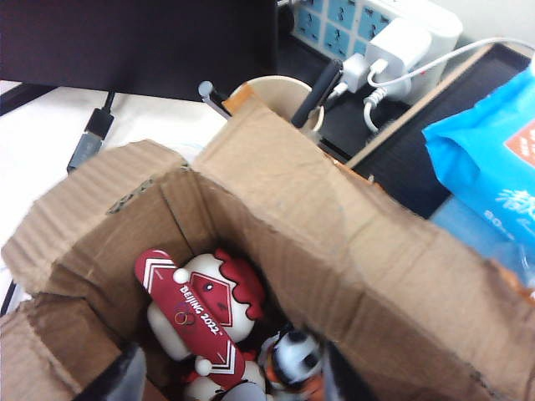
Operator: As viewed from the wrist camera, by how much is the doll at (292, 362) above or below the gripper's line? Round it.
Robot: Down 10 centimetres.
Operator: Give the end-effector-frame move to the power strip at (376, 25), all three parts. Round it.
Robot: Right 10 centimetres, up 3 centimetres and forward 33 centimetres.
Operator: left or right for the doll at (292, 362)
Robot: Right.
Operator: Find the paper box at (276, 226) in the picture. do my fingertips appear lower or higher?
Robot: The fingertips are lower in the picture.
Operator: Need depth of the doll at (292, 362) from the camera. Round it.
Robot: 20 centimetres.
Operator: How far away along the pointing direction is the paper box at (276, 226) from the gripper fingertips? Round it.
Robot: 9 centimetres.
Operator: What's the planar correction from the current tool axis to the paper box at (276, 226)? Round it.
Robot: Go 1 centimetre right and 3 centimetres down.
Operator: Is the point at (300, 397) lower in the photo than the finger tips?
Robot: Yes.
